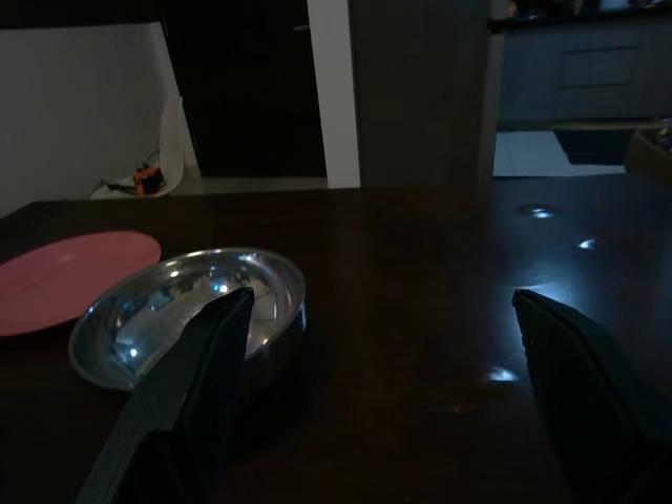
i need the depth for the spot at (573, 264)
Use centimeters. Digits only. 41.6
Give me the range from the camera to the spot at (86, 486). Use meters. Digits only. 0.062
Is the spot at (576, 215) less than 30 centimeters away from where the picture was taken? no
